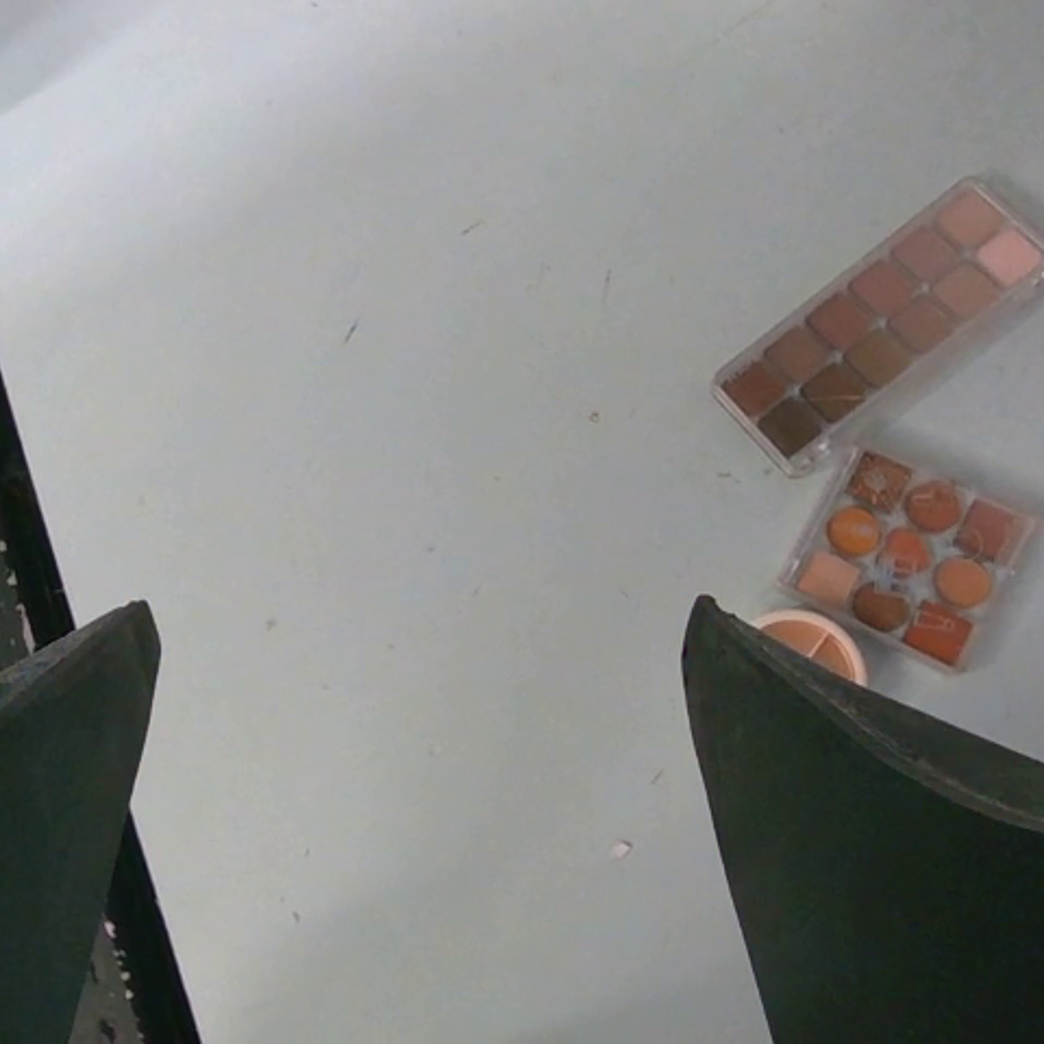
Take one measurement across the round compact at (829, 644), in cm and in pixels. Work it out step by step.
Actual size ≈ 3.5 cm
Edges: (772, 613), (864, 663)
Size in pixels = √((864 - 772)² + (663 - 613)²) = 105 px
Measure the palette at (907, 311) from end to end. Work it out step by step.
Actual size ≈ 13.4 cm
Edges: (750, 434), (1025, 220)
Size in pixels = √((1025 - 750)² + (434 - 220)²) = 348 px
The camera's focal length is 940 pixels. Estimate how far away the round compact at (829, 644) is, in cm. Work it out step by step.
Depth = focal length · actual size / size in pixels = 940 · 3.5 / 105 = 31.3 cm
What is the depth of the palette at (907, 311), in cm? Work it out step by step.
Depth = focal length · actual size / size in pixels = 940 · 13.4 / 348 = 36.2 cm
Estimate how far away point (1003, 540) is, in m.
0.338
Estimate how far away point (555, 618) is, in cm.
37.5
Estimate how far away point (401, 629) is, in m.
0.389
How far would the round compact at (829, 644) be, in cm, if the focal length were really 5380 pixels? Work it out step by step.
Depth = focal length · actual size / size in pixels = 5380 · 3.5 / 105 = 179.3 cm
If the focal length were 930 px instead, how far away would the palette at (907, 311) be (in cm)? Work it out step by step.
Depth = focal length · actual size / size in pixels = 930 · 13.4 / 348 = 35.8 cm
